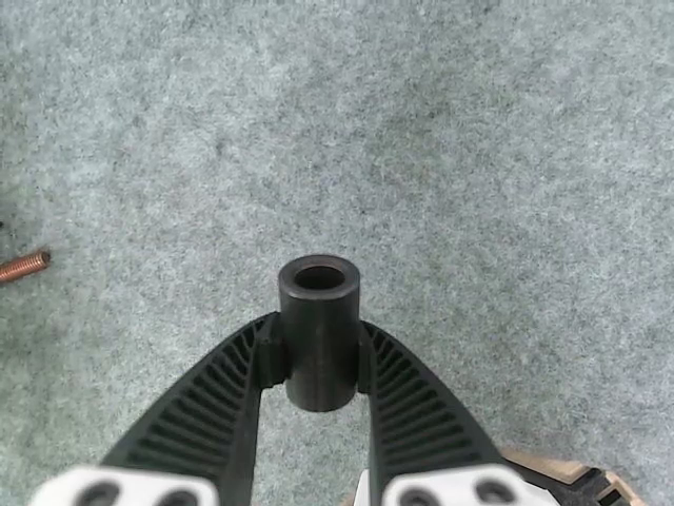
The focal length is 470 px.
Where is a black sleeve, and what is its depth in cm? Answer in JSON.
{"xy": [318, 316], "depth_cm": 11.1}
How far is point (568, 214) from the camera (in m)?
0.220
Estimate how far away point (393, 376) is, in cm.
10.8
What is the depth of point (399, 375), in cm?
10.4
